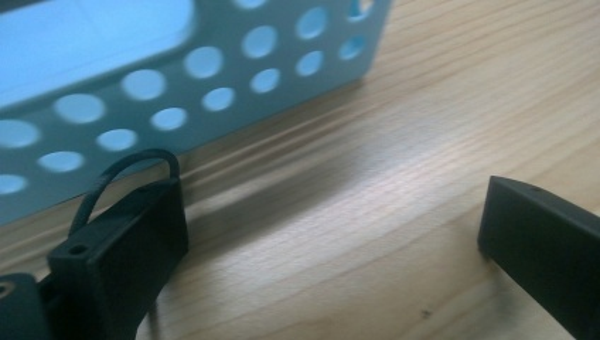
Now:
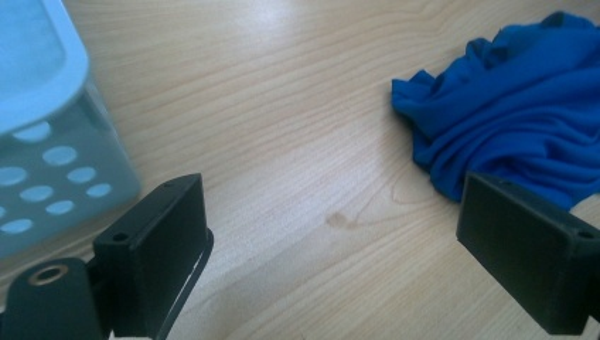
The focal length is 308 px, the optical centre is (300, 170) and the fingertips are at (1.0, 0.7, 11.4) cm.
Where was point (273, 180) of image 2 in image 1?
[515, 78]
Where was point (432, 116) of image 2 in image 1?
out of view
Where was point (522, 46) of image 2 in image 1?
out of view
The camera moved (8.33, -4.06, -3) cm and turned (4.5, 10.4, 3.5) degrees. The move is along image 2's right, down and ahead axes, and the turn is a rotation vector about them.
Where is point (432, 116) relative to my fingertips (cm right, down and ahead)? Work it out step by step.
Same point in image 1: out of view, so can't triangulate
Depth by eye ≈ 17.4 cm
Right of the camera = (x − centre x) × depth / focal length = (432 − 300) × 17.4 / 308 = 7.5 cm
Down from the camera = (y − centre y) × depth / focal length = (116 − 170) × 17.4 / 308 = -3.1 cm
From the fingertips = (right, down, depth) − fingertips = (7.5, -3.1, 17.4) − (1.0, 0.7, 11.4) = (6.5, -3.8, 6.0) cm
Would the fingertips close on that exact spot? no
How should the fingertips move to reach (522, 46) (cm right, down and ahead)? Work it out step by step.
Same point in image 1: out of view, so can't triangulate
Depth by eye ≈ 16.7 cm
Right of the camera ≈ 12.2 cm
Down from the camera ≈ -6.8 cm
From the fingertips = (right, down, depth) − fingertips = (12.2, -6.8, 16.7) − (1.0, 0.7, 11.4) = (11.2, -7.5, 5.3) cm
Would the fingertips close on that exact spot? no
